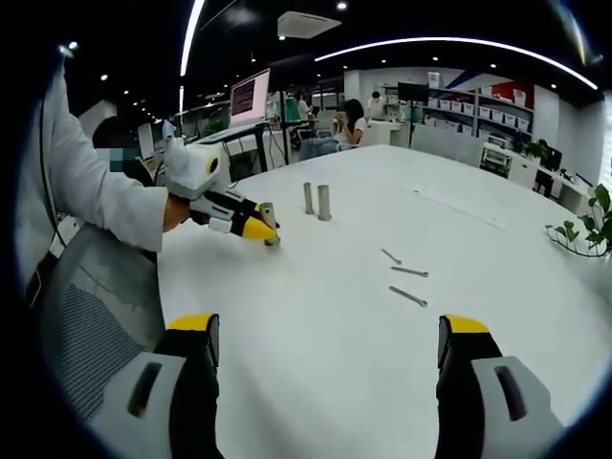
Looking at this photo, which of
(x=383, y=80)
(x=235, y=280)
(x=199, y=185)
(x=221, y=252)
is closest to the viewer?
(x=199, y=185)

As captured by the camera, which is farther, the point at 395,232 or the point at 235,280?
the point at 395,232

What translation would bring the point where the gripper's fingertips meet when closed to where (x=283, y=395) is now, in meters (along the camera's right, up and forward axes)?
(-0.034, -0.083, 0.007)

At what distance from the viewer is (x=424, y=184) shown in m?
0.524

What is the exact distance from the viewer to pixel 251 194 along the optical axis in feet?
1.707

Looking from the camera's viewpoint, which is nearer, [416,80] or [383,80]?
[416,80]

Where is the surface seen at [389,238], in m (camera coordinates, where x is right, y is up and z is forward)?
(0.118, -0.012, 0.318)

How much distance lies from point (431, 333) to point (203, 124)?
5992mm

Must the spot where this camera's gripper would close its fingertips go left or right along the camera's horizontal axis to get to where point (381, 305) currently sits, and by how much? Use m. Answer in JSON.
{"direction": "right", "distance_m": 0.068}

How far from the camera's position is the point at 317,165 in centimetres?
71.0

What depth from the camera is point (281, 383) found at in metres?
0.143

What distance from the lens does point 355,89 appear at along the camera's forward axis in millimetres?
4925

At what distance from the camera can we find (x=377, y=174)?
599 mm

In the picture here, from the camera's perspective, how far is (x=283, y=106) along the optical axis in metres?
1.643

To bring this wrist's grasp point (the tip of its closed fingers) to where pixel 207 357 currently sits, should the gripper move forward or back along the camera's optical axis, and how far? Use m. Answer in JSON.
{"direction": "back", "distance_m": 0.070}

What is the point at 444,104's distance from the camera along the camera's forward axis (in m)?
3.513

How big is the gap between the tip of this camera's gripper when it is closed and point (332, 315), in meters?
0.090

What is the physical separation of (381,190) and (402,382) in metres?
0.438

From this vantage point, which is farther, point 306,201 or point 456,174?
point 456,174

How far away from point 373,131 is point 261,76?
2970mm

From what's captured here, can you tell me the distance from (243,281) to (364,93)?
21.308ft

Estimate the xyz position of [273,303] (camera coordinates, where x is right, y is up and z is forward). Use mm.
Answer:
(-53, -86, 226)

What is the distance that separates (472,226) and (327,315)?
1.146ft

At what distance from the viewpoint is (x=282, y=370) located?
6.10 inches

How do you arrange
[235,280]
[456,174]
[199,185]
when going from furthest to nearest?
[456,174]
[235,280]
[199,185]

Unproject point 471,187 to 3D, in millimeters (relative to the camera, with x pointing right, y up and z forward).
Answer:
(503, 141, 509)

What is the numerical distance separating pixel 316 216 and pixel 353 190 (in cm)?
15.2
